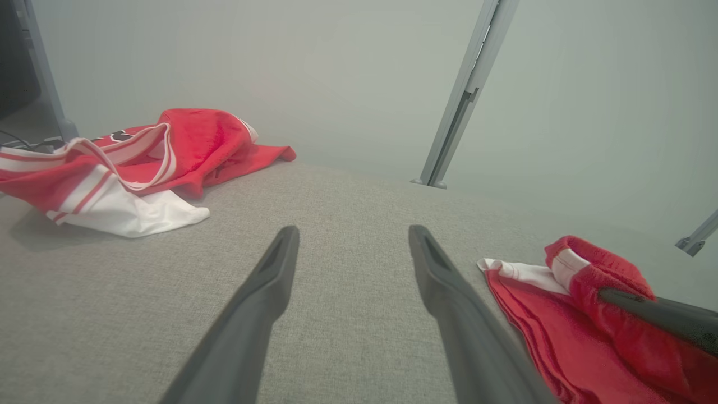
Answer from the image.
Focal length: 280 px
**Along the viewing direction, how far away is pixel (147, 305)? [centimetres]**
Depth: 19.0 centimetres.

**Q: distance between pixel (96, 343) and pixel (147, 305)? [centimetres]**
About 3.4 centimetres apart.

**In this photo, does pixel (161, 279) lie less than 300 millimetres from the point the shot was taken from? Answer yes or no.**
Yes

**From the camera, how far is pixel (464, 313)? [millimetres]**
Around 67 millimetres.

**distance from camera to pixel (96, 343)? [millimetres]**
164 millimetres.

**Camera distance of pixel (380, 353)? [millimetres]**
Looks like 196 millimetres.

